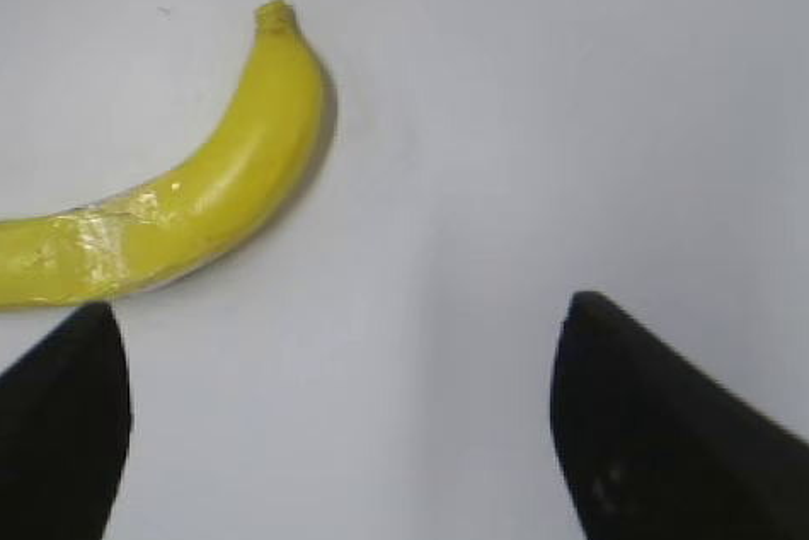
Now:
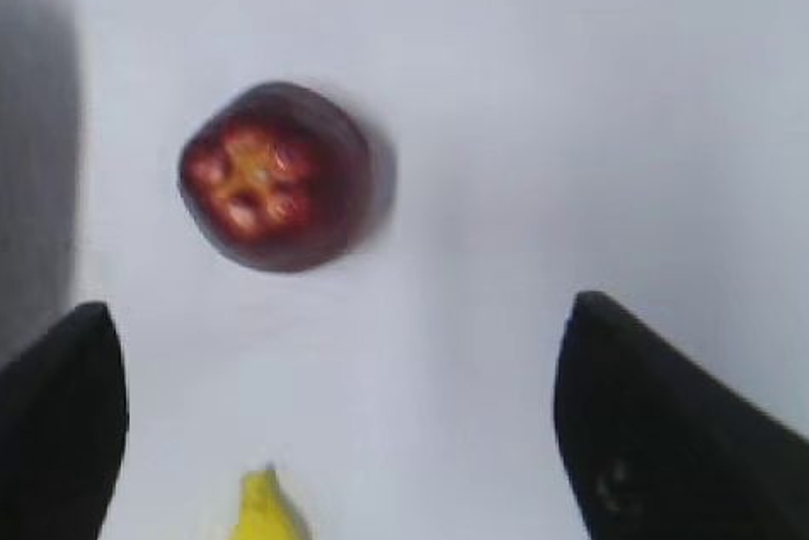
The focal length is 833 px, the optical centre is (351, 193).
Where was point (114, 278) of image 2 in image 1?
out of view
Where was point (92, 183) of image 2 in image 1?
out of view
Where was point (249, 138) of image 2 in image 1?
out of view
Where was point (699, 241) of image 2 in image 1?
out of view
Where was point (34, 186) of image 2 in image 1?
out of view
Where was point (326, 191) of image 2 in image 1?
out of view
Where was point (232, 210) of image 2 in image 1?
out of view
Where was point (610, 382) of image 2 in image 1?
on the gripper
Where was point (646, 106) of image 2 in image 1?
out of view
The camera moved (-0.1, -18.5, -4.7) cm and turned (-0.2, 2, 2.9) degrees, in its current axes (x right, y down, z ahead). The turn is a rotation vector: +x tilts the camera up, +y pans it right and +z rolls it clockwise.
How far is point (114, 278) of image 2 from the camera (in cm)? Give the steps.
Same point in image 1: out of view, so can't triangulate
Depth by eye ~ 34.2 cm
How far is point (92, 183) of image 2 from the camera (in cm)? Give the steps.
Same point in image 1: out of view, so can't triangulate
Depth by eye ~ 33.9 cm
